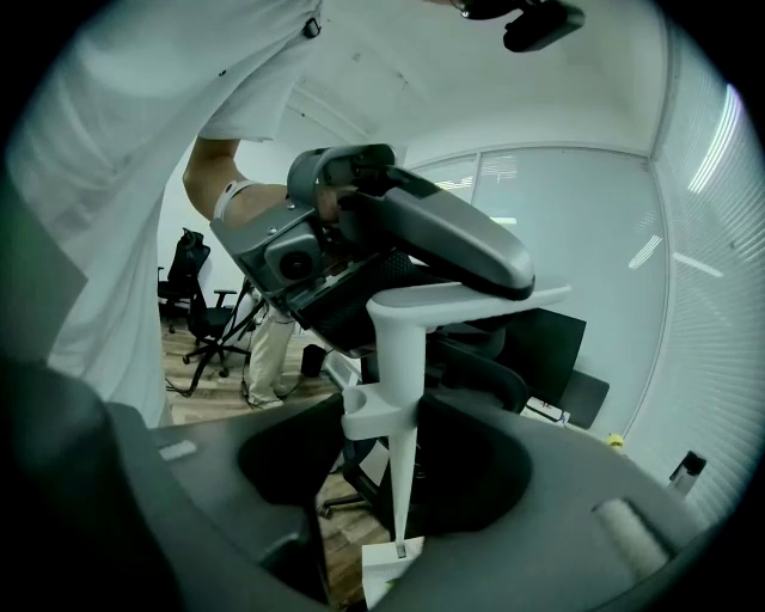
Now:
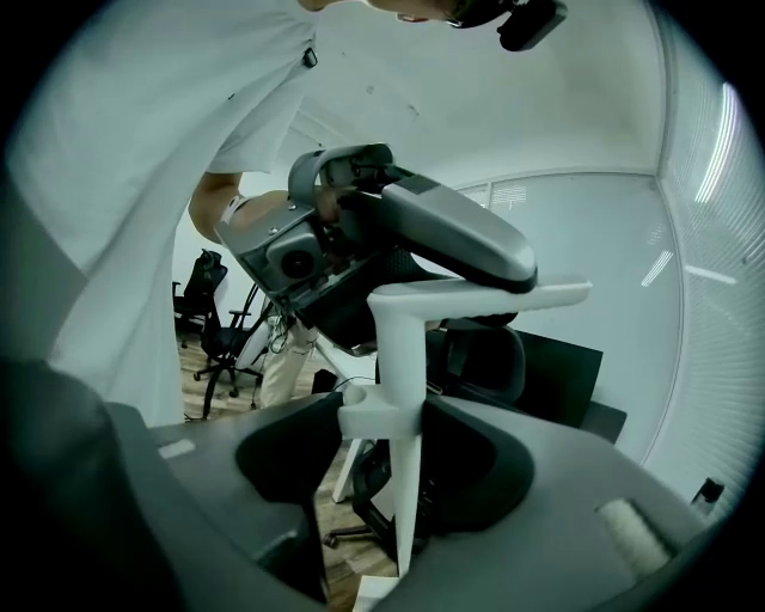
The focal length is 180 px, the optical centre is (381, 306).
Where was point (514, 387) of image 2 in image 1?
[493, 345]
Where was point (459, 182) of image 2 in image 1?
[447, 152]
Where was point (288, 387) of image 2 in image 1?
[276, 362]
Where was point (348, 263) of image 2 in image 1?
moved
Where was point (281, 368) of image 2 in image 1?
[267, 341]
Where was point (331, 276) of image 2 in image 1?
moved
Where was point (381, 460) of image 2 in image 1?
hidden
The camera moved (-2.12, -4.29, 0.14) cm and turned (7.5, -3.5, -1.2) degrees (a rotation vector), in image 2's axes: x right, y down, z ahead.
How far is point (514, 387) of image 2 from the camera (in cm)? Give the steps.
In image 1: (493, 345)
Lens distortion: too large to triangulate
Estimated depth ≈ 30.0 cm
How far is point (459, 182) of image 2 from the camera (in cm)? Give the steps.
In image 1: (447, 152)
Lens distortion: too large to triangulate
Estimated depth ≈ 144.5 cm
